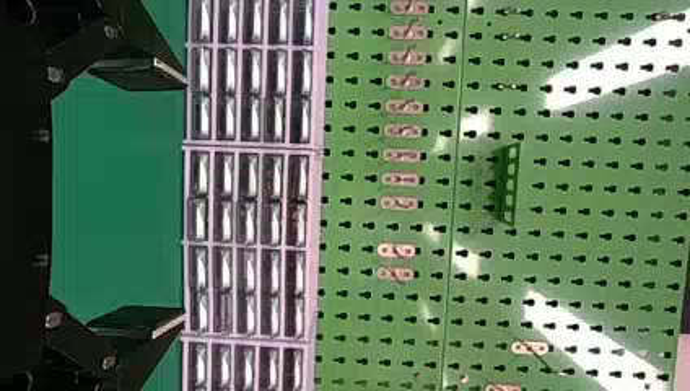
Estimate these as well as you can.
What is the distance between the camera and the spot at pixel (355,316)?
About 29.6 in from the camera.
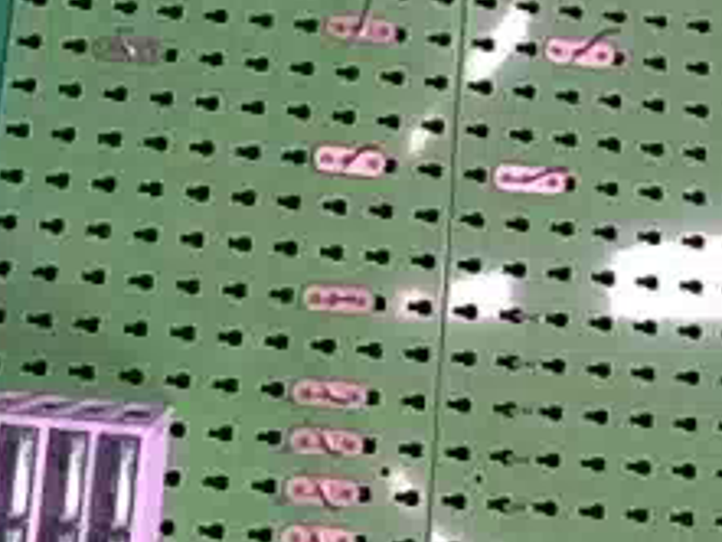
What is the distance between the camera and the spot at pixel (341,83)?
About 30.4 in from the camera.
